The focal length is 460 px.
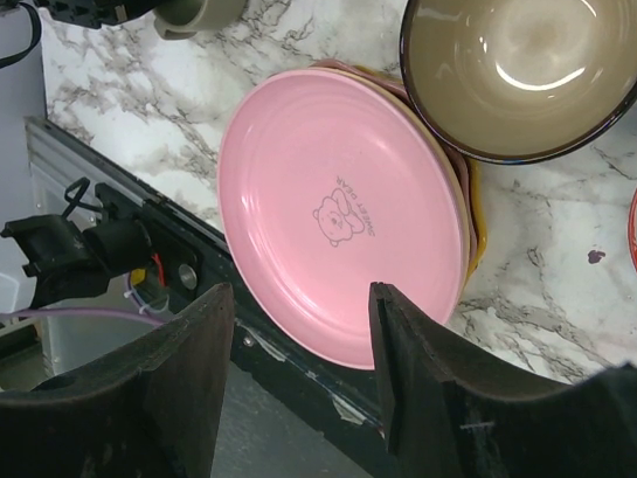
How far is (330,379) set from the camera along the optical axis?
43.4 cm

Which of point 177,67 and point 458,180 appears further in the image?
point 177,67

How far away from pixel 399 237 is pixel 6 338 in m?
2.996

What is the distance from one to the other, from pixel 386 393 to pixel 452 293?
5.23 inches

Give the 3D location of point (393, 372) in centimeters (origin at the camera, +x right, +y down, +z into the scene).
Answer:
(1.8, 3.3, 11.2)

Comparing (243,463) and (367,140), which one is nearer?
(367,140)

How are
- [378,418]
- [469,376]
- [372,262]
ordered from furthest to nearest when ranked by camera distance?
[378,418] → [372,262] → [469,376]

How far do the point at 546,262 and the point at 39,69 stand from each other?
0.692m

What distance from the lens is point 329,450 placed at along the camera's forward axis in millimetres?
465

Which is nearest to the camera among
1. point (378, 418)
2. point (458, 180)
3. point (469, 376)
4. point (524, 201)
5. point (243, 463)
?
point (469, 376)

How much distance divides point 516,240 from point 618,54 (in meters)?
0.122

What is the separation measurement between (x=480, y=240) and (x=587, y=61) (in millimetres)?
110

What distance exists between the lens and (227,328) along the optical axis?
13.9 cm

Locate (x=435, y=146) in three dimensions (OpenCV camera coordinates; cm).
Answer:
(5.9, -4.7, 23.2)

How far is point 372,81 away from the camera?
10.06 inches

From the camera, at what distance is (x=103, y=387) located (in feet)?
0.232

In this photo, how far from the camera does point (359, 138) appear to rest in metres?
0.277

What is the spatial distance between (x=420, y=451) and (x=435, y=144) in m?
0.177

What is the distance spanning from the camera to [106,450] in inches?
2.51

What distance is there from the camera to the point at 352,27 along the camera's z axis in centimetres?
31.2

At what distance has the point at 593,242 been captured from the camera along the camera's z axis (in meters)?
0.262

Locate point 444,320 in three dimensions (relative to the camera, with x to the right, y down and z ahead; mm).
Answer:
(70, 45, 254)

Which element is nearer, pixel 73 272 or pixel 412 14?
pixel 412 14
